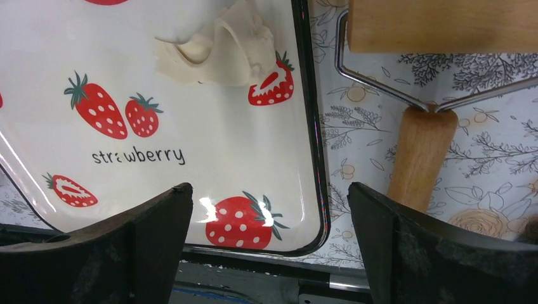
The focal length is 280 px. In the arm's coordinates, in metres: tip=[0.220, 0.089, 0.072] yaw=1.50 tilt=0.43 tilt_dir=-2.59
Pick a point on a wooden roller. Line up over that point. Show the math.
Wooden roller: pixel (404, 26)
Where the gripper would land: (294, 135)
Error right in the picture ≈ 0.055 m
Error up in the picture ≈ 0.078 m
Picture right, in the arm's axes = (cos(yaw), sin(yaw)) = (cos(1.50), sin(1.50)) = (0.071, 0.997)
Picture up, in the arm's axes = (-sin(yaw), cos(yaw)) = (-0.997, 0.071)
Move = error right × picture right + error up × picture up = 0.055 × (0.071, 0.997) + 0.078 × (-0.997, 0.071) = (-0.074, 0.060) m
Target = tip + move = (0.220, 0.089) + (-0.074, 0.060) = (0.146, 0.149) m
Distance to move = √((-0.074)² + 0.060²) = 0.095 m
Lined up already (within 0.02 m)? 0.095 ≥ 0.02, so no
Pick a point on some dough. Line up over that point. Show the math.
Dough: pixel (226, 56)
Where the gripper would land: (294, 135)
Error right in the picture ≈ -0.040 m
Error up in the picture ≈ 0.058 m
Picture right, in the arm's axes = (cos(yaw), sin(yaw)) = (cos(1.50), sin(1.50)) = (0.071, 0.997)
Picture up, in the arm's axes = (-sin(yaw), cos(yaw)) = (-0.997, 0.071)
Move = error right × picture right + error up × picture up = -0.040 × (0.071, 0.997) + 0.058 × (-0.997, 0.071) = (-0.061, -0.036) m
Target = tip + move = (0.220, 0.089) + (-0.061, -0.036) = (0.159, 0.053) m
Distance to move = √((-0.061)² + (-0.036)²) = 0.071 m
Lined up already (within 0.02 m)? 0.071 ≥ 0.02, so no
